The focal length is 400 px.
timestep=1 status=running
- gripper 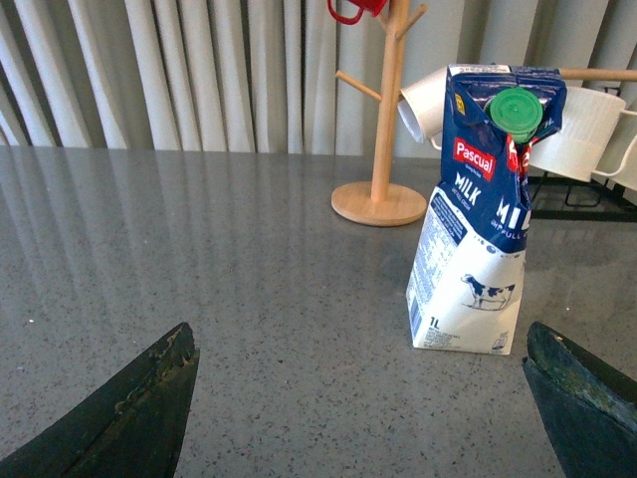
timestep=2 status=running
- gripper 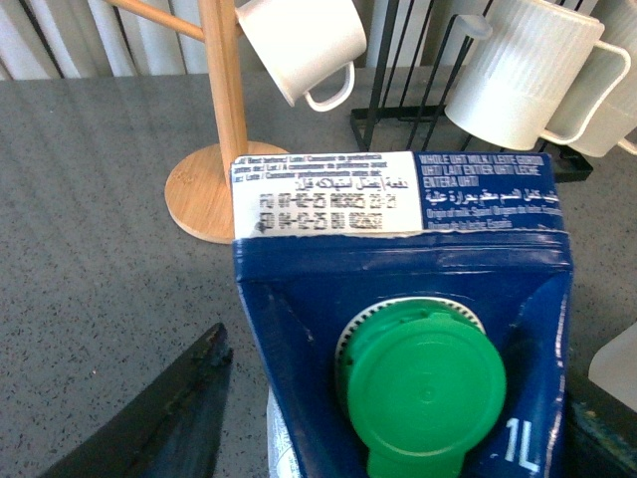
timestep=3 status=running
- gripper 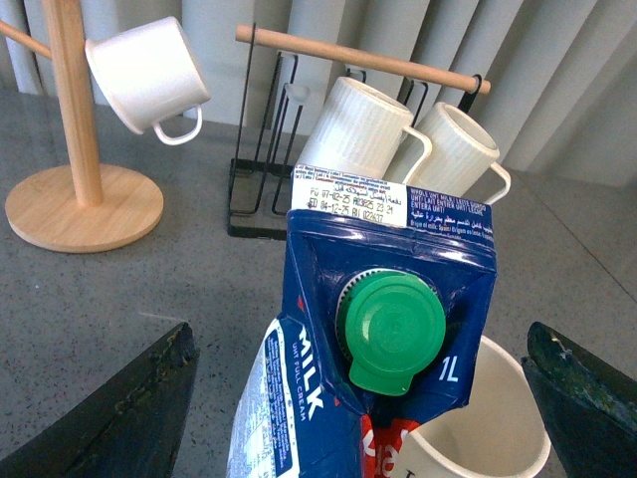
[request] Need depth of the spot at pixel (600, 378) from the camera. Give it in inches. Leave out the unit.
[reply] 3.0
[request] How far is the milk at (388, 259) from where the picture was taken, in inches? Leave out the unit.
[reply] 4.4
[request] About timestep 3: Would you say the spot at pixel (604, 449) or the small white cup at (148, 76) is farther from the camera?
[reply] small white cup at (148, 76)
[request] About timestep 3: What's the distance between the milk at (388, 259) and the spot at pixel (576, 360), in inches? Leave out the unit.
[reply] 2.0
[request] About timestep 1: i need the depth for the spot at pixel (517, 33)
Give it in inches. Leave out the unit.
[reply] 24.6
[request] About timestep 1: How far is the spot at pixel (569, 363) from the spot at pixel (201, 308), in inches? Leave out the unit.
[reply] 12.0
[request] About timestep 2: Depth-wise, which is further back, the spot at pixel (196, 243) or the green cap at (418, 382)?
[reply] spot at pixel (196, 243)
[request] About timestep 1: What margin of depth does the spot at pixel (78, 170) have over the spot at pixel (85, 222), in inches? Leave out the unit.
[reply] 6.0
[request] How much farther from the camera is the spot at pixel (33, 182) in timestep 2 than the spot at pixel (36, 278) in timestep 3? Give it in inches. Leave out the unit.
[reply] 2.0
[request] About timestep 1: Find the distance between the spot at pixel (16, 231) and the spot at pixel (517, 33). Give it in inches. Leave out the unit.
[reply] 29.7
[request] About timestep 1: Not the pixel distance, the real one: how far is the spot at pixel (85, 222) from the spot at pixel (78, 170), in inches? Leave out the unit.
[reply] 8.1
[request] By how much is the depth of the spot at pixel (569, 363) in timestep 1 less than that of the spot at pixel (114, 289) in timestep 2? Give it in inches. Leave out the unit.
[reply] 8.2
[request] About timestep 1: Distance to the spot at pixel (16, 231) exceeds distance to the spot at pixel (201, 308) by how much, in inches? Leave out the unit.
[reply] 4.1
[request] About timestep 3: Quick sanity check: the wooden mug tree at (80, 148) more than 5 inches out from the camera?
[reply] yes
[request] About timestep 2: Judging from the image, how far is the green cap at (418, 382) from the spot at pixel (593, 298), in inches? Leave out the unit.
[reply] 12.5
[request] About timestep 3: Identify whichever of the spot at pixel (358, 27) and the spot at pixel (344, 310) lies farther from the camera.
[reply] spot at pixel (358, 27)
